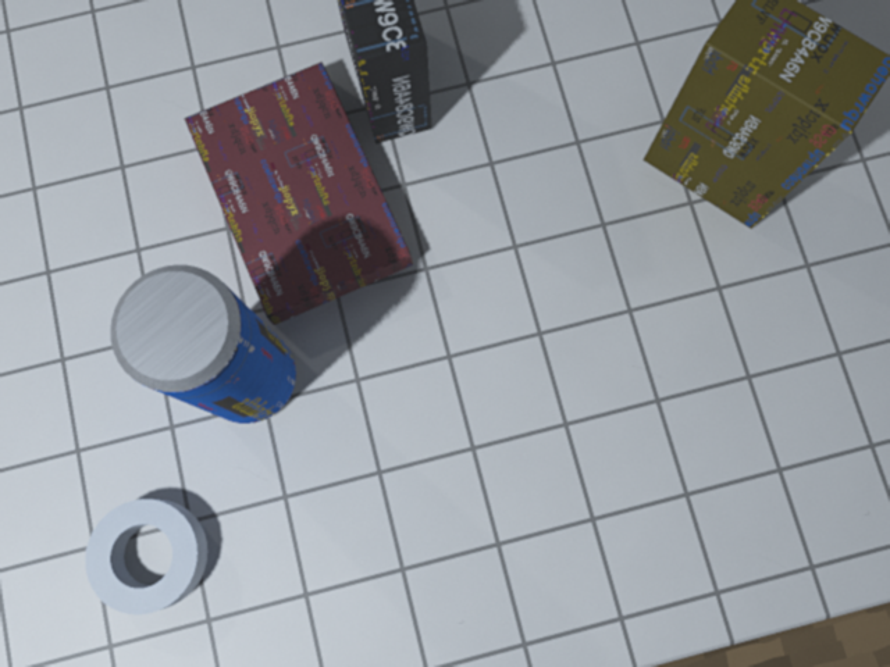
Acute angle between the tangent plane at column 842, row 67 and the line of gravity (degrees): 90°
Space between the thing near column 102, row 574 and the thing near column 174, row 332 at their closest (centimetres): 5.1 cm
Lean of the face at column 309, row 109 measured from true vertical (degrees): 90°
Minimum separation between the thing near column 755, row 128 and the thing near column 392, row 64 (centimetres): 12.4 cm
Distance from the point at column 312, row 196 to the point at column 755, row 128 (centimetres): 23.2 cm
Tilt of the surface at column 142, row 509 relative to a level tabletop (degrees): 0°
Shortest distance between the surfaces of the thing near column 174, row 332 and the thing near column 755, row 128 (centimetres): 23.0 cm
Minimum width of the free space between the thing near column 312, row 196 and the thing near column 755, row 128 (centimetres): 14.7 cm
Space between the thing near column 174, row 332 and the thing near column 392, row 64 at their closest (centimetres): 12.7 cm
